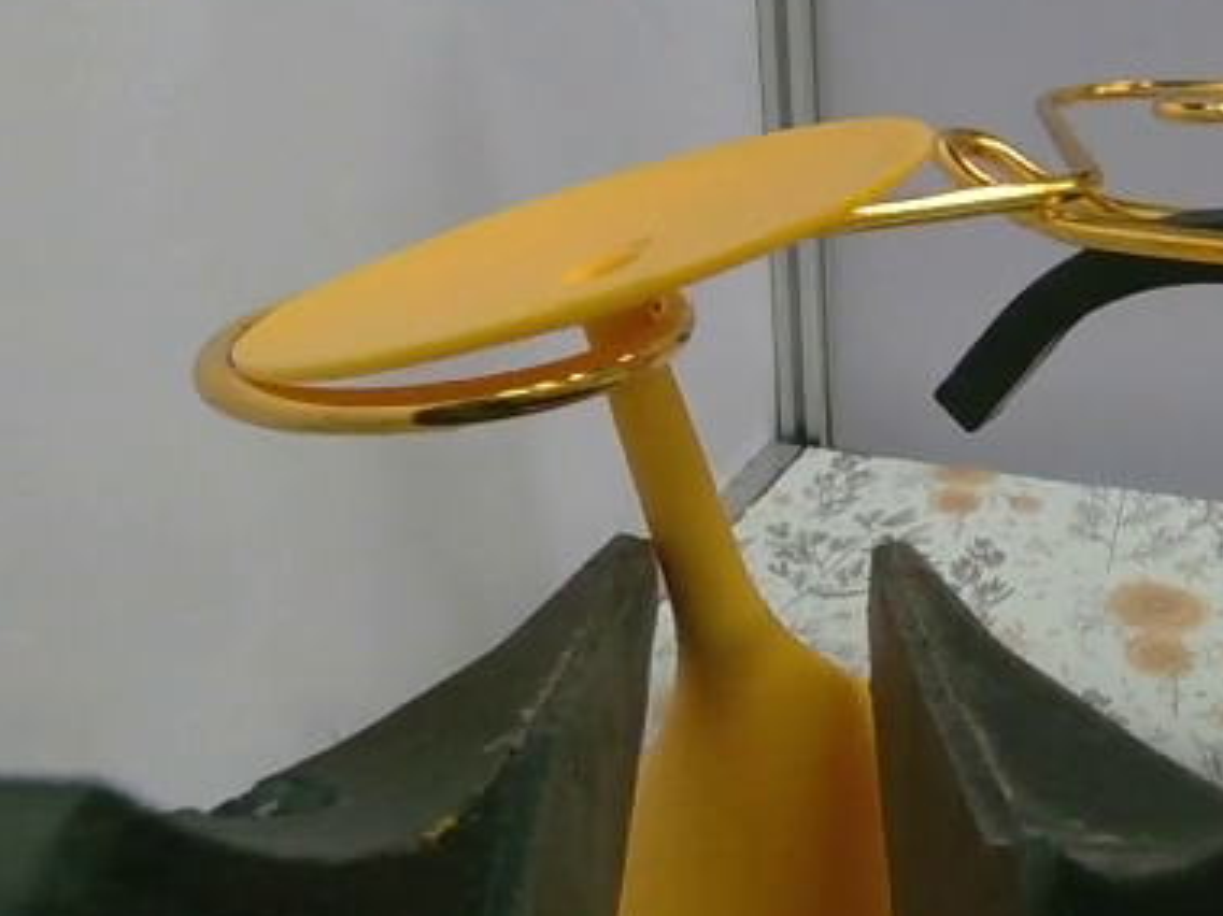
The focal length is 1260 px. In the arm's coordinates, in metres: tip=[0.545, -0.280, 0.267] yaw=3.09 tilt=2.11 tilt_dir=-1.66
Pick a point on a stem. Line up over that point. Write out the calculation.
Stem: pixel (688, 495)
Where the gripper would land: (744, 567)
Error right in the image ≈ -0.005 m
Error up in the image ≈ -0.006 m, after correcting for the viewing angle (in raw pixels, the point is above the landing spot)
Image right, in the arm's axes = (cos(yaw), sin(yaw)) = (cos(3.09), sin(3.09)) = (-0.999, 0.052)
Image up, in the arm's axes = (-sin(yaw), cos(yaw)) = (-0.052, -0.999)
Move = error right × image right + error up × image up = -0.005 × (-0.999, 0.052) + (-0.006) × (-0.052, -0.999) = (0.005, 0.006) m
Target = tip + move = (0.545, -0.280) + (0.005, 0.006) = (0.550, -0.274) m
Length of the move = √(0.005² + 0.006²) = 0.008 m
Lined up before the move (within 0.02 m)? 0.008 < 0.02, so yes
